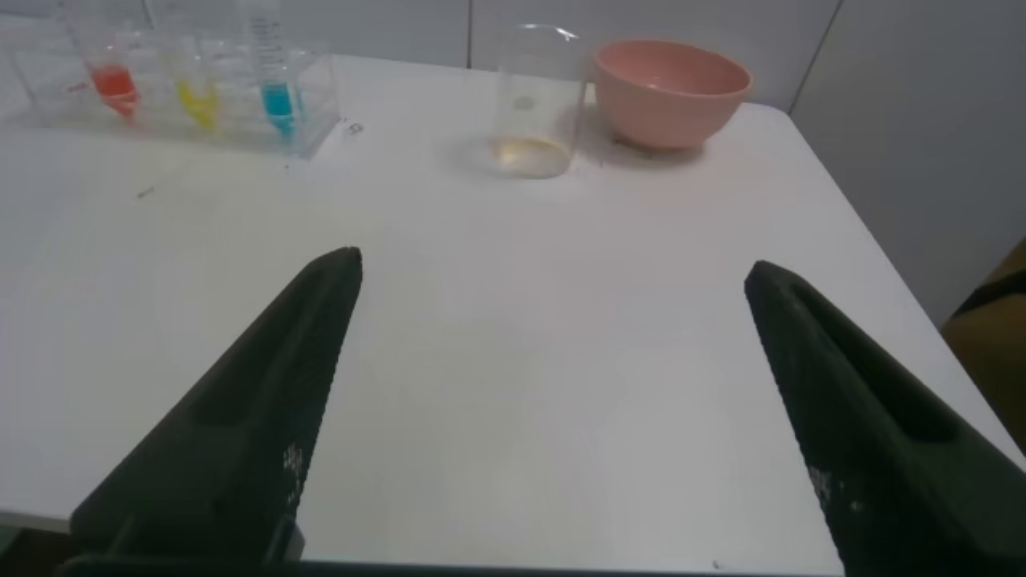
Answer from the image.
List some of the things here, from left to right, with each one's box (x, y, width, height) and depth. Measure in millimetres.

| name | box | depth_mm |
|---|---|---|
| clear plastic tube rack | [0, 0, 340, 155] | 435 |
| test tube with red liquid | [59, 0, 82, 122] | 411 |
| test tube with blue liquid | [242, 0, 55, 146] | 387 |
| clear glass beaker | [492, 24, 95, 154] | 630 |
| pink bowl | [595, 40, 157, 109] | 436 |

